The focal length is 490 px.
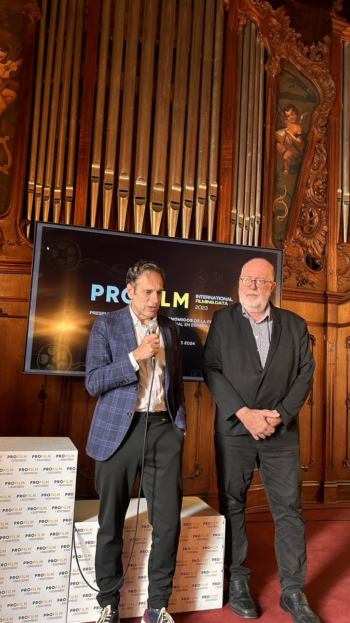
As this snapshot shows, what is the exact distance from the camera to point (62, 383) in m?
3.75

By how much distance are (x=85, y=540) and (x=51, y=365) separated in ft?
4.75

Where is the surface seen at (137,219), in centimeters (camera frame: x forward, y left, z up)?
(387, 30, 72)

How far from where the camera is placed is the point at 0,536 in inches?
83.5

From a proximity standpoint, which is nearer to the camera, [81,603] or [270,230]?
[81,603]

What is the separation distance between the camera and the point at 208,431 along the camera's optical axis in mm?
4082

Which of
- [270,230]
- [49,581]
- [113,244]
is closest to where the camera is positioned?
[49,581]

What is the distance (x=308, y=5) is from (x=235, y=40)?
1.32 meters

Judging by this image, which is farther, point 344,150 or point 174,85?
point 344,150

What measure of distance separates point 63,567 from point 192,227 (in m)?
2.80

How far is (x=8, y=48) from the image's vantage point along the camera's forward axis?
158 inches

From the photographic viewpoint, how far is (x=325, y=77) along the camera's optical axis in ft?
15.7

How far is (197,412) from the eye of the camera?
407cm

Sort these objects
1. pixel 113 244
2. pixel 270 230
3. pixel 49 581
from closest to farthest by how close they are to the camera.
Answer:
1. pixel 49 581
2. pixel 113 244
3. pixel 270 230

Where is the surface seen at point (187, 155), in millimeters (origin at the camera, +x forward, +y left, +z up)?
(4055, -107, 1284)

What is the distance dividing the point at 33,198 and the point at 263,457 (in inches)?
101

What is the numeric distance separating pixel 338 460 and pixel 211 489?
1314 millimetres

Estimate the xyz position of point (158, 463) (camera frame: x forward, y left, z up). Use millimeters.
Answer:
(2154, 73, -666)

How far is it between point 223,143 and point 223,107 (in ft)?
1.07

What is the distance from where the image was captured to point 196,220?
4062 mm

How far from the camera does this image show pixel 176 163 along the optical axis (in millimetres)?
3992

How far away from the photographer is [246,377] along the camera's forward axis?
2434 millimetres

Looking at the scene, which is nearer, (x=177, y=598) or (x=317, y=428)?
(x=177, y=598)
